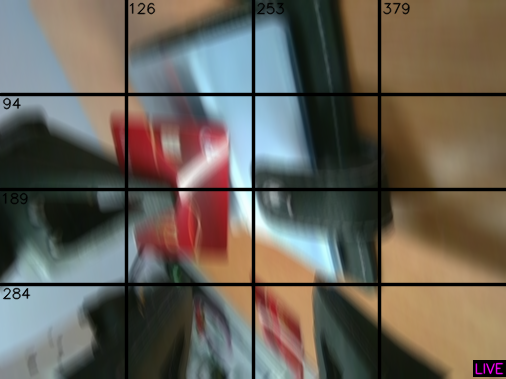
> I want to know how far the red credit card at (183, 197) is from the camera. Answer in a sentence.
Seen from the camera, the red credit card at (183, 197) lies at a depth of 0.160 metres.
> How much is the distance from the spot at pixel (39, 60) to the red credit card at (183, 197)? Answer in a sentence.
Taking depth into account, the spot at pixel (39, 60) and the red credit card at (183, 197) are 0.506 metres apart.
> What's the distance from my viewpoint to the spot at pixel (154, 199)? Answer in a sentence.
The camera is separated from the spot at pixel (154, 199) by 0.153 metres.
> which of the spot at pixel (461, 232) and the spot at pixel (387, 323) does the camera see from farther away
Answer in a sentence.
Of the spot at pixel (461, 232) and the spot at pixel (387, 323), the camera is farther from the spot at pixel (387, 323).
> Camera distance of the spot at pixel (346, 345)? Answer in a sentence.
From the viewpoint of this photo, the spot at pixel (346, 345) is 0.067 metres away.
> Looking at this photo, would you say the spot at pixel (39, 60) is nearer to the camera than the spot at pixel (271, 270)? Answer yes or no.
no
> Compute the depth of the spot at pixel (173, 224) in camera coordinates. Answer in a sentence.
The z-distance from the camera to the spot at pixel (173, 224) is 0.171 metres.
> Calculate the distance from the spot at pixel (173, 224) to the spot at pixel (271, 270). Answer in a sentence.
The spot at pixel (271, 270) lies at a distance from the spot at pixel (173, 224) of about 0.070 metres.
